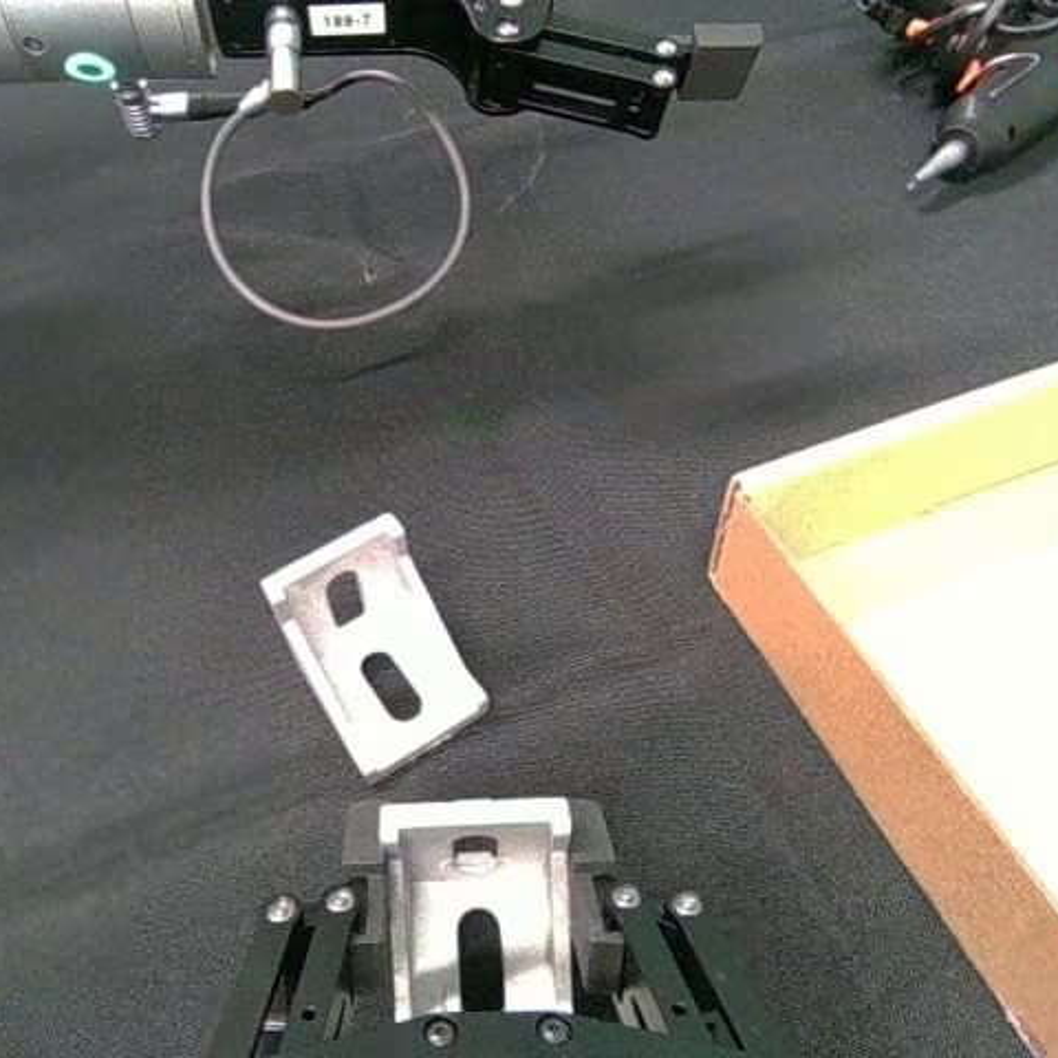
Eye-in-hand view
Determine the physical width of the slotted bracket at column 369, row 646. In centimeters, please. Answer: I'd put it at 3.7 centimeters.
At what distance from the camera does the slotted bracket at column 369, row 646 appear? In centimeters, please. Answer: About 22.5 centimeters from the camera.
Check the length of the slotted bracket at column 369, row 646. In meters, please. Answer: Probably 0.055 meters.
